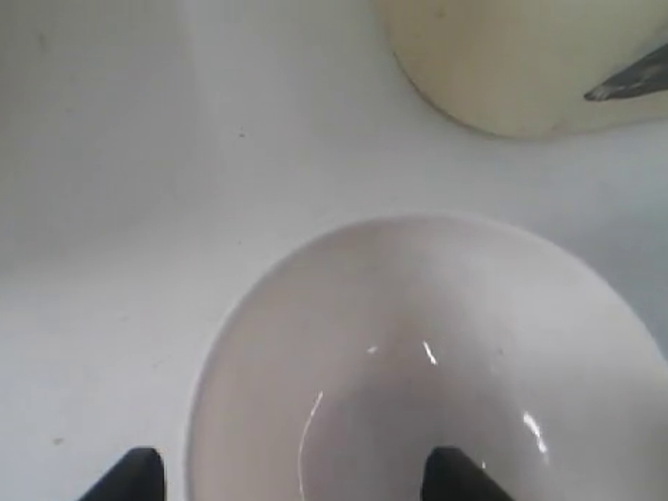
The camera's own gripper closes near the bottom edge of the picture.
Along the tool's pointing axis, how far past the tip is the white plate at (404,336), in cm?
9.4 cm
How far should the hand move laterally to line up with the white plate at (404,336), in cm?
right: 3.4 cm
